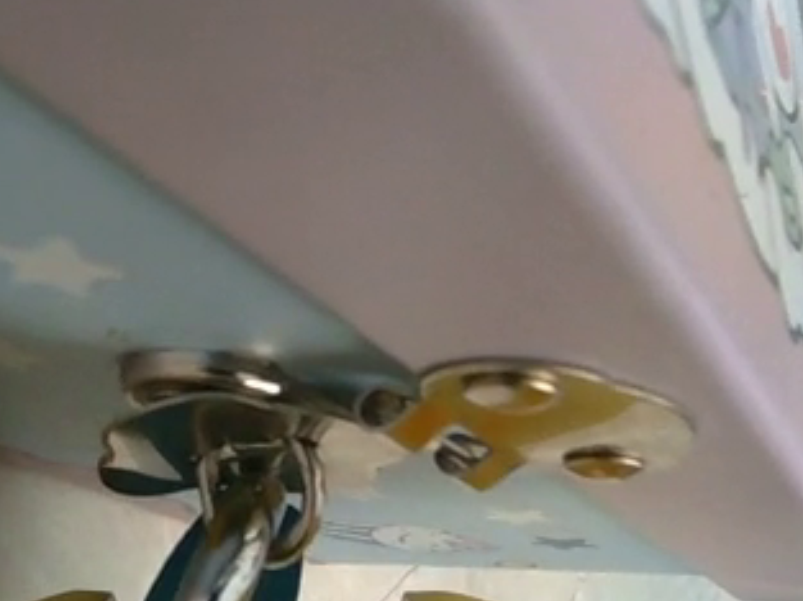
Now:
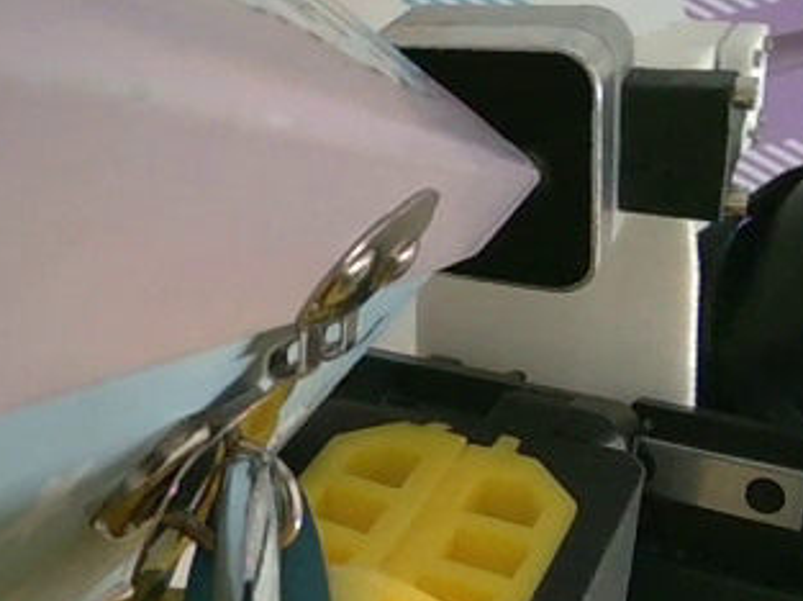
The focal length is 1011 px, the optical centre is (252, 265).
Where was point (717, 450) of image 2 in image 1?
out of view
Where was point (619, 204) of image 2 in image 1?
out of view
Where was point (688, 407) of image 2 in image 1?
out of view
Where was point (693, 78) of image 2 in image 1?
out of view
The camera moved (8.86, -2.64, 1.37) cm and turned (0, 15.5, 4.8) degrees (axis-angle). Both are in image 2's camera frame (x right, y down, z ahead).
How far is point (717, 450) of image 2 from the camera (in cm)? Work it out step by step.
In image 1: out of view, so can't triangulate
Depth ≈ 17.1 cm
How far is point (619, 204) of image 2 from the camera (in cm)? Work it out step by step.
In image 1: out of view, so can't triangulate
Depth ≈ 16.6 cm
